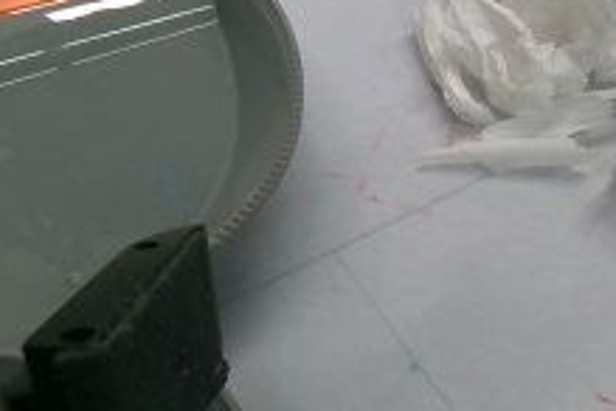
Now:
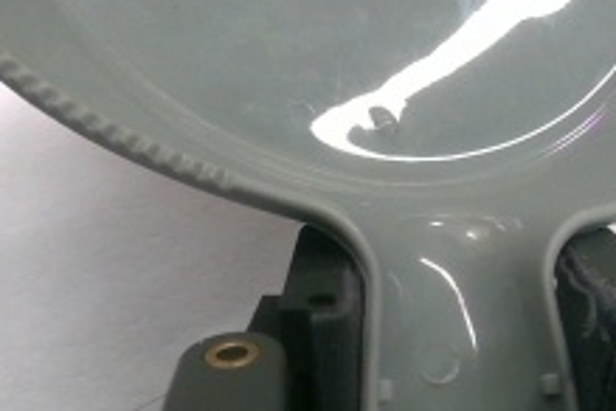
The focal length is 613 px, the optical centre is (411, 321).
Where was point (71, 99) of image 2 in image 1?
moved
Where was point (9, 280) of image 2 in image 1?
out of view
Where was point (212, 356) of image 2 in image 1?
on the gripper
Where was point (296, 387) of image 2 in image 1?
on the gripper
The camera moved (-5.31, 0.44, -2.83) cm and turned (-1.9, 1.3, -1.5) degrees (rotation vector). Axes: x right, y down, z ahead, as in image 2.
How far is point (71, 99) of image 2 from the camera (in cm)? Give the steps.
Match in image 1: it moved, so can't triangulate
Depth ≈ 8.4 cm
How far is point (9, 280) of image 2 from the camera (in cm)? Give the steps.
Match in image 1: out of view, so can't triangulate
Depth ≈ 16.7 cm
